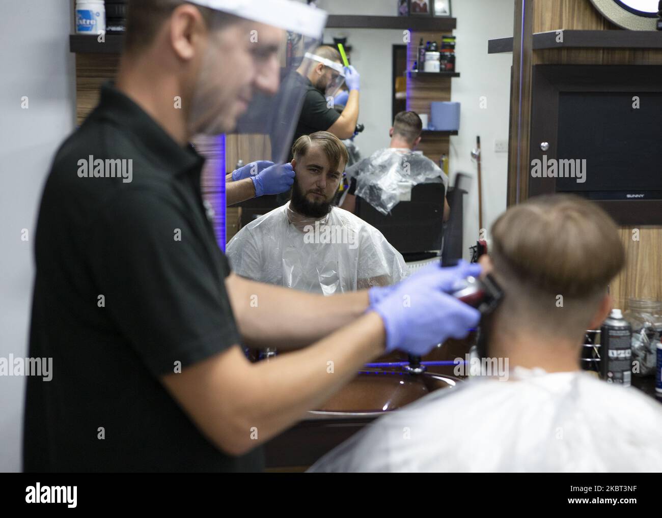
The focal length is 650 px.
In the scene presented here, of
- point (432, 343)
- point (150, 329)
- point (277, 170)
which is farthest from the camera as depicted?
point (277, 170)

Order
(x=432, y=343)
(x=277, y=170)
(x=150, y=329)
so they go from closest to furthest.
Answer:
1. (x=150, y=329)
2. (x=432, y=343)
3. (x=277, y=170)

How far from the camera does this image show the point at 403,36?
2.09m

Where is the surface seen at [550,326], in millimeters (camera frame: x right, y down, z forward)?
(454, 139, 1352)

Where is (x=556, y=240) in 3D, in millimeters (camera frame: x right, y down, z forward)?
(440, -36, 1276)

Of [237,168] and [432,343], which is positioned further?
[237,168]

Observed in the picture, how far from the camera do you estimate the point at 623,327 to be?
197 centimetres

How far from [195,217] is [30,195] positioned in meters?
1.54

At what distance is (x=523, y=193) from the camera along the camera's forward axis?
224cm

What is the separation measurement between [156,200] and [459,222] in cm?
135

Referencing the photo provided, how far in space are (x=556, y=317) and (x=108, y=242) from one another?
90 centimetres

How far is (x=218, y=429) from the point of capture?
985mm

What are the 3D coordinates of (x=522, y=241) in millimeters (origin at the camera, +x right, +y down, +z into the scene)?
(382, -34, 1307)

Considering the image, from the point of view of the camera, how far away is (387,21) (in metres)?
2.08

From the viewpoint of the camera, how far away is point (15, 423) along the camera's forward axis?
239 centimetres

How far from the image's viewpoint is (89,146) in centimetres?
100

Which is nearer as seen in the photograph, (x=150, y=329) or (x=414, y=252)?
(x=150, y=329)

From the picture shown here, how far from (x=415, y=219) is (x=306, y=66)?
747 mm

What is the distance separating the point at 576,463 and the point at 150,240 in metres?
0.95

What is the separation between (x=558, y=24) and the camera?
214cm

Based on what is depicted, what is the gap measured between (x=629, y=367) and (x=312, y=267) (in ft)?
3.53

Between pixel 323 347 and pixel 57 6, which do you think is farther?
pixel 57 6

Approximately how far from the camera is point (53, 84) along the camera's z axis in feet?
7.36
